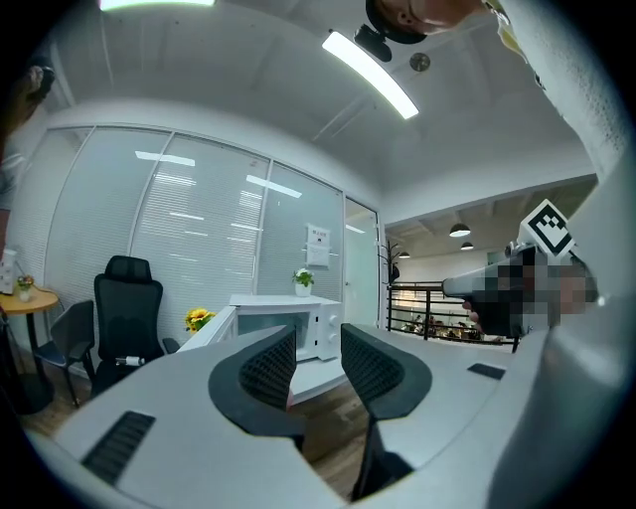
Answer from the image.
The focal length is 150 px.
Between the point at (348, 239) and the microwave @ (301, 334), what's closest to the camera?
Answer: Going with the microwave @ (301, 334).
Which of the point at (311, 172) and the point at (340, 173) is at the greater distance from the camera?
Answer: That would be the point at (340, 173).
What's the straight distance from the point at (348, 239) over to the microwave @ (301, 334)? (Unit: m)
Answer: My estimate is 1.76 m.
